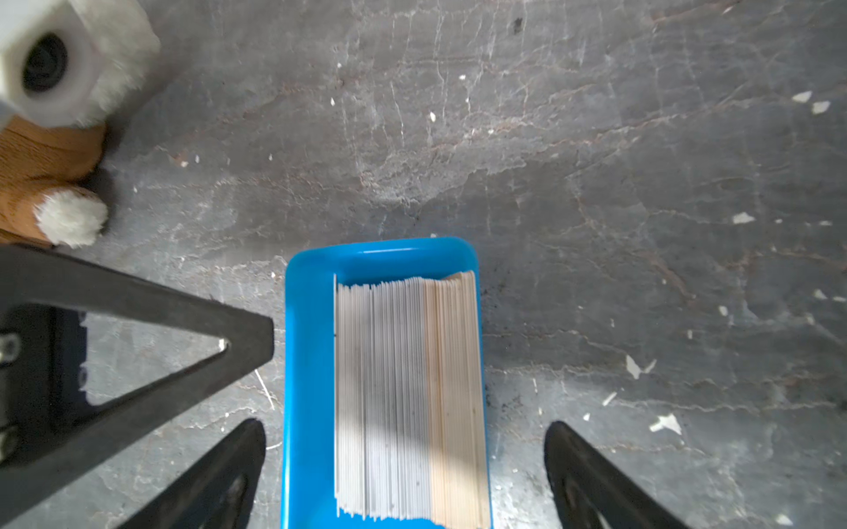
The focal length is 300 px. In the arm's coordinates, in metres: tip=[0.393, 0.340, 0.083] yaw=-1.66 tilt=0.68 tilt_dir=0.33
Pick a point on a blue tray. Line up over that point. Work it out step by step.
Blue tray: at (442, 263)
Where the gripper would land: (419, 413)
Offset right in the image ≈ 0.008 m
Offset up in the image ≈ 0.055 m
Image right, in the arm's axes = (cos(yaw), sin(yaw)) = (cos(-1.66), sin(-1.66)) = (-0.089, -0.996)
Image up, in the arm's axes = (-sin(yaw), cos(yaw)) = (0.996, -0.089)
Move = offset right × image right + offset up × image up = 0.008 × (-0.089, -0.996) + 0.055 × (0.996, -0.089) = (0.054, -0.013) m
Target = tip + move = (0.393, 0.340) + (0.054, -0.013) = (0.447, 0.327) m
Length of the move = √(0.054² + (-0.013)²) = 0.056 m
Lined up before moving (within 0.02 m)? 0.056 ≥ 0.02, so no
